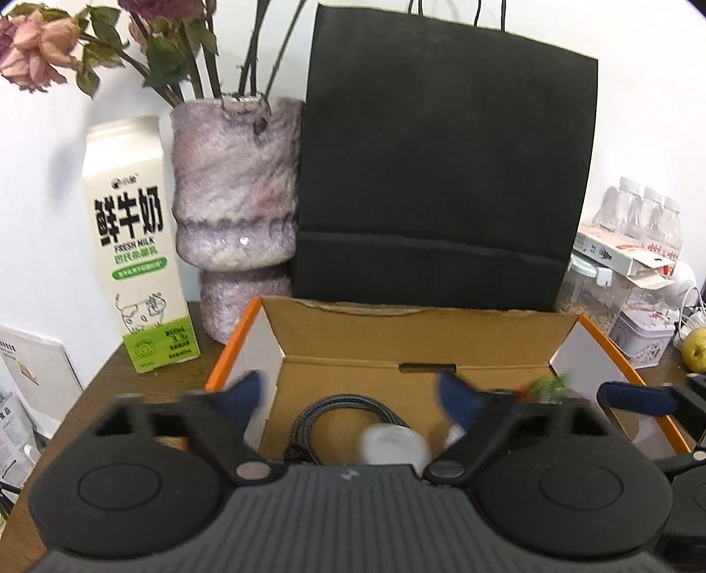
pixel x=545, y=124-pixel x=77, y=320 closer to camera	pixel x=545, y=124
line length pixel x=496, y=318 to pixel x=545, y=124 (mm)	178
nearer of pixel x=496, y=318 and pixel x=514, y=203	pixel x=514, y=203
lens-to-pixel x=161, y=289 distance (mm)	252
pixel x=156, y=187 camera depth (mm)	217
